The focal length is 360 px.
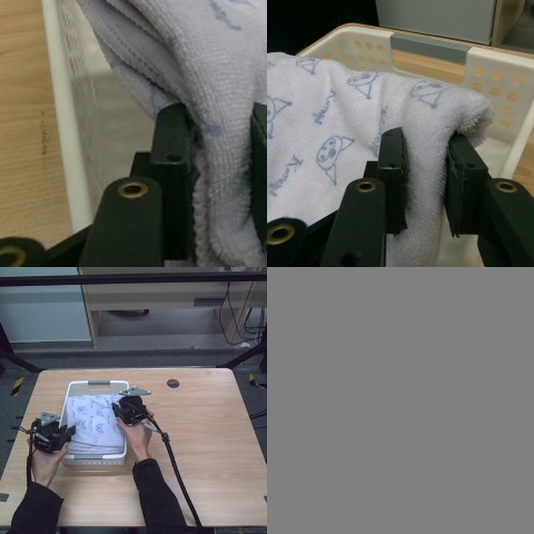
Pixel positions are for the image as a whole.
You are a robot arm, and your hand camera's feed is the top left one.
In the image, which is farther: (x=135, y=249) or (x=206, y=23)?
(x=206, y=23)

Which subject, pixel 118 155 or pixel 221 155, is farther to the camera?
pixel 118 155

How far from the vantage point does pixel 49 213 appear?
0.615 ft

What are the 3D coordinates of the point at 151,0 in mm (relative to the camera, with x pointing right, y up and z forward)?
(5, 34, 91)

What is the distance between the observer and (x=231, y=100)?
3.54 inches

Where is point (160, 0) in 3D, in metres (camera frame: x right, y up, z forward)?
(0.007, 0.034, 0.091)

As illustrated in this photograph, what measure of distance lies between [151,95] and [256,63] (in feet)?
0.108

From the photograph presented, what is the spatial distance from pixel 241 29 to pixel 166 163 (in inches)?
2.14

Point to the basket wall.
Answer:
[62, 105]

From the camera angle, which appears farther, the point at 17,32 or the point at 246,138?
the point at 17,32

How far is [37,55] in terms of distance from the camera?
9.54 inches

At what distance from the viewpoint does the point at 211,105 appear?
89 mm

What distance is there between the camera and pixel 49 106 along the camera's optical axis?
0.220 meters

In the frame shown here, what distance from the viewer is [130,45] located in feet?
0.328

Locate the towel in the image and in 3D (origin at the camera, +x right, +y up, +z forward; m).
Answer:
(228, 163), at (0.024, -0.008, 0.090)

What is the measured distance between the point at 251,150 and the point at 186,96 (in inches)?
0.87

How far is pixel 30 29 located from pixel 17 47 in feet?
0.059

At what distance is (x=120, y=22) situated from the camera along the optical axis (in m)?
0.102

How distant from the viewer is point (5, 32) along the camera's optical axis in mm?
255
